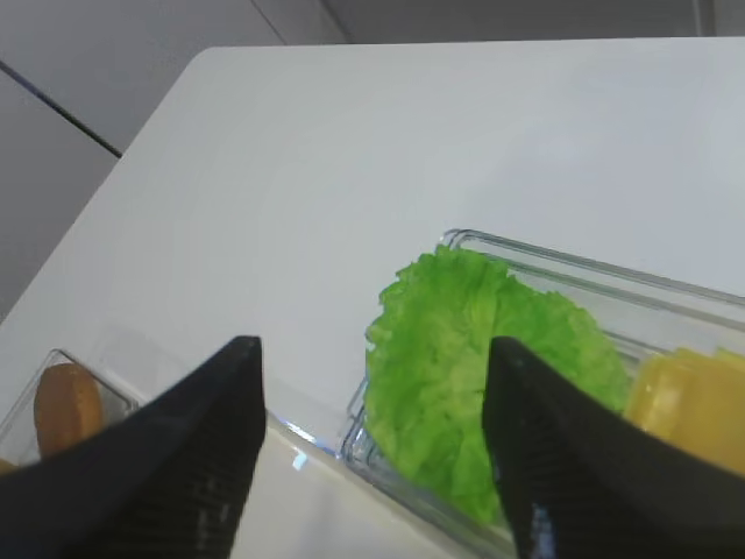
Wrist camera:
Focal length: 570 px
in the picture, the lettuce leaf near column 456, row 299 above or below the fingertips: above
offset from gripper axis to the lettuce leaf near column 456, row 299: right: 43 millimeters, then down: 57 millimeters
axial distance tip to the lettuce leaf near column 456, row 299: 159 millimeters
